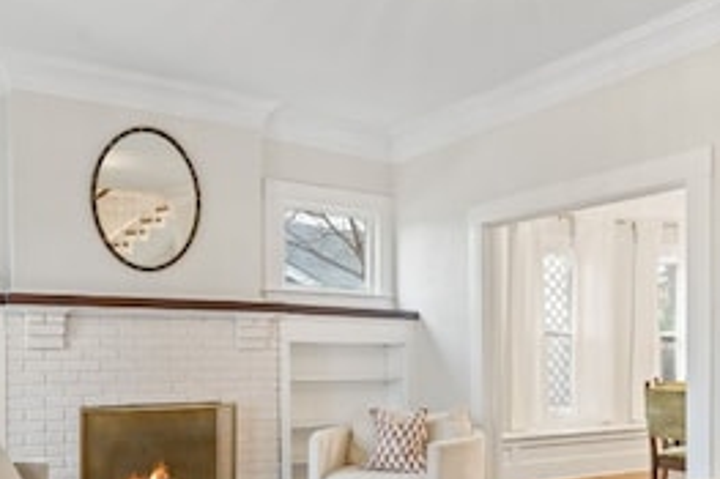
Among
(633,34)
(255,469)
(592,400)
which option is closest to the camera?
(633,34)

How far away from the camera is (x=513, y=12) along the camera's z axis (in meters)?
3.87

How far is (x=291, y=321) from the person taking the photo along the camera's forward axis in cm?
509

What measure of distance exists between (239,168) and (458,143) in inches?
57.3

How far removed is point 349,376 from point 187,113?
2125mm

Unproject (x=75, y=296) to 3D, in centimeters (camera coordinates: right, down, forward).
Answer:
(-157, 34, 435)

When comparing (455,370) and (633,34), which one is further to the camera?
(455,370)

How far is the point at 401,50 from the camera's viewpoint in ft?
14.3

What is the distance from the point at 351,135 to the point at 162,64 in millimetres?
1608

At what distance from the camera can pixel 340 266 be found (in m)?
5.76

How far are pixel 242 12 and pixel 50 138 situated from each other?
147 centimetres

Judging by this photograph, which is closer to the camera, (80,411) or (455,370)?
(80,411)

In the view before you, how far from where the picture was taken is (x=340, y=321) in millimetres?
5342

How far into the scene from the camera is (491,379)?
5.12 meters

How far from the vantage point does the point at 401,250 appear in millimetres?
5842

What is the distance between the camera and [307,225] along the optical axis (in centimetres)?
566

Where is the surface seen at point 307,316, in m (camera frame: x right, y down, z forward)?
(-0.34, 0.52, 5.17)

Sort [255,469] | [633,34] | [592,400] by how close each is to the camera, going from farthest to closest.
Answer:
[592,400]
[255,469]
[633,34]

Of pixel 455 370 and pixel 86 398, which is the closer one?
pixel 86 398

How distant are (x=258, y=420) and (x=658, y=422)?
2.63 m

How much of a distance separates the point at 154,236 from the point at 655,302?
16.3 ft

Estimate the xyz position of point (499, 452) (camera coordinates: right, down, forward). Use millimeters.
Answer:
(913, 1411, 5023)

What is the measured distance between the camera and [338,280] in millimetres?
5734
